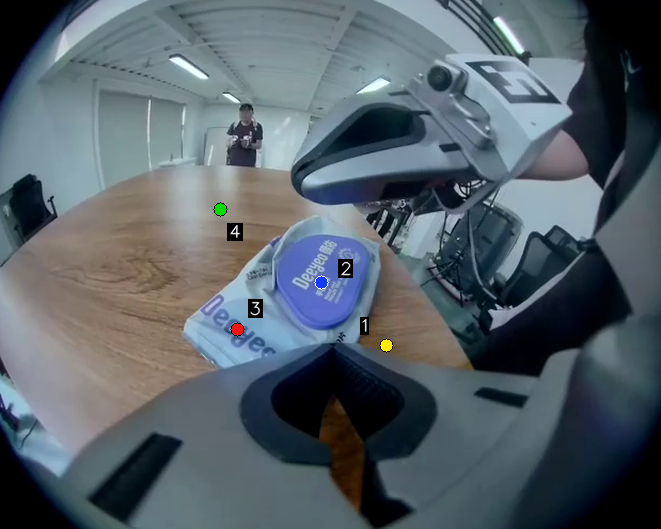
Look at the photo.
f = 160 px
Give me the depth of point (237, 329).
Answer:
0.089 meters
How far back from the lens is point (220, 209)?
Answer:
0.259 meters
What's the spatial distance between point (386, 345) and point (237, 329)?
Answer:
0.117 meters
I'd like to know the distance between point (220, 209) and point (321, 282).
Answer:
0.267 meters
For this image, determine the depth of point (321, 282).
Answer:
0.126 meters
